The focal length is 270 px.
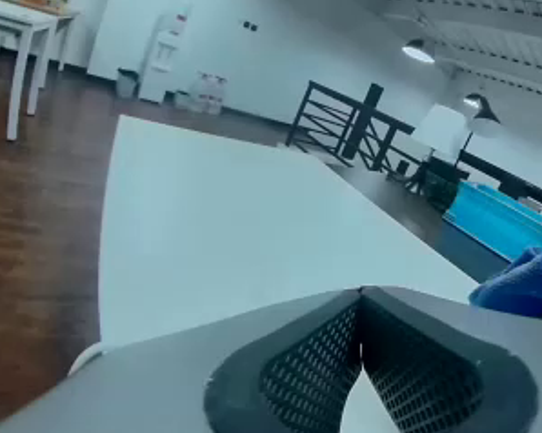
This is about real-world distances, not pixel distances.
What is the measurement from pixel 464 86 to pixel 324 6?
9.735 feet

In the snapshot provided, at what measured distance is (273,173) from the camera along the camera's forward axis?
2.129 feet

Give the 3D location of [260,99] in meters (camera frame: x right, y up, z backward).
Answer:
(-0.211, 1.733, -3.925)

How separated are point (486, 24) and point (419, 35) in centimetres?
184.4

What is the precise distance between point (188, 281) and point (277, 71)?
4081mm

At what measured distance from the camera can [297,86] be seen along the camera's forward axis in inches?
156.82

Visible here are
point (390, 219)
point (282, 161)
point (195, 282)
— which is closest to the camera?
point (195, 282)

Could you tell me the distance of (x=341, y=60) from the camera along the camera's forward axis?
3.93m

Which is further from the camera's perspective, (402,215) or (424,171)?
(424,171)

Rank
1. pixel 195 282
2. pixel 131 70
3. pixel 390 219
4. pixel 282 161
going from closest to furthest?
1. pixel 195 282
2. pixel 390 219
3. pixel 282 161
4. pixel 131 70

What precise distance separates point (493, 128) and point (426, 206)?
0.35 meters

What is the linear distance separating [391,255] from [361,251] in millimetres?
70

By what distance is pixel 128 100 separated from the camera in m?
2.97

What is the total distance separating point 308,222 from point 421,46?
3524 mm

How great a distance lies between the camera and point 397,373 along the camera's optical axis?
0.287ft

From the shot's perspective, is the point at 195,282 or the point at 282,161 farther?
the point at 282,161

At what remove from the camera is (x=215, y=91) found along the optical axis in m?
3.52

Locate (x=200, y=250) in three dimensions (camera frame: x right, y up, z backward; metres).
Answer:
(-0.086, -0.042, -0.358)

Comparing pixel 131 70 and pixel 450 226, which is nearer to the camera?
pixel 450 226

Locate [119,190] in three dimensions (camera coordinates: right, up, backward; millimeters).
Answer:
(-216, 28, -390)

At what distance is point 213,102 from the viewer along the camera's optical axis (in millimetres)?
3598

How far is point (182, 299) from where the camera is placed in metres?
0.29

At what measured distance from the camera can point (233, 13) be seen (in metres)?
3.05
